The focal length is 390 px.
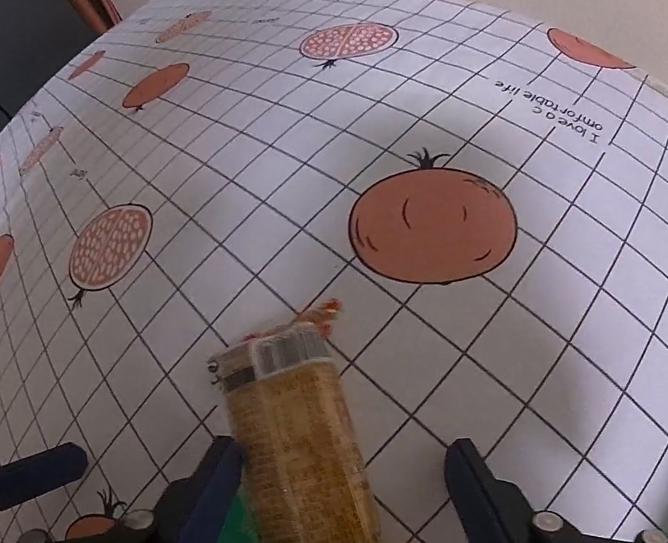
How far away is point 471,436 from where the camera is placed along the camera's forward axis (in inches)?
4.61

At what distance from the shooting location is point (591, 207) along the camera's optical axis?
5.83 inches

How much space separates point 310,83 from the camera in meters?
0.23

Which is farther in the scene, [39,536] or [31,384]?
[31,384]

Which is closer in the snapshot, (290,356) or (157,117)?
(290,356)

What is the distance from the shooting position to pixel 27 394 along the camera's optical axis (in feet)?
0.58

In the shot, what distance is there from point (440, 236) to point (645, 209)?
10.5 centimetres

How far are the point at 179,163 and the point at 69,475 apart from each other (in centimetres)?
18.5

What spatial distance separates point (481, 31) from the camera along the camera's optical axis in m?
0.23

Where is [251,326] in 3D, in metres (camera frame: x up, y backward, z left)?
(-0.022, -0.158, 0.034)

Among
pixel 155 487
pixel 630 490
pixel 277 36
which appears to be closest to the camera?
pixel 630 490

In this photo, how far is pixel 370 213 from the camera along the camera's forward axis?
17.1 cm

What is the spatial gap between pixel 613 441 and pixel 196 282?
186 mm

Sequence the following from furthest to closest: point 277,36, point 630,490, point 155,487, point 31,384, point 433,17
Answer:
point 277,36
point 433,17
point 31,384
point 155,487
point 630,490

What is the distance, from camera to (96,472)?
14.2 cm

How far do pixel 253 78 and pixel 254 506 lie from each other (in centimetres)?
26.4

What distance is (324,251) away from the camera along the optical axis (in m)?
0.17

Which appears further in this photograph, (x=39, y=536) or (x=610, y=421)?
(x=610, y=421)

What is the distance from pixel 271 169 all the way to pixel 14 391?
8.32 inches

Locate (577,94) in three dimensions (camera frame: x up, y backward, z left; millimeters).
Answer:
(113, -185, -141)

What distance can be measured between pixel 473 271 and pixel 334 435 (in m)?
0.08

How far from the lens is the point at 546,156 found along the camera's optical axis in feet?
0.55

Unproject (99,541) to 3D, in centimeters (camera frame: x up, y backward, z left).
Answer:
(-5.5, -5.8, 5.2)
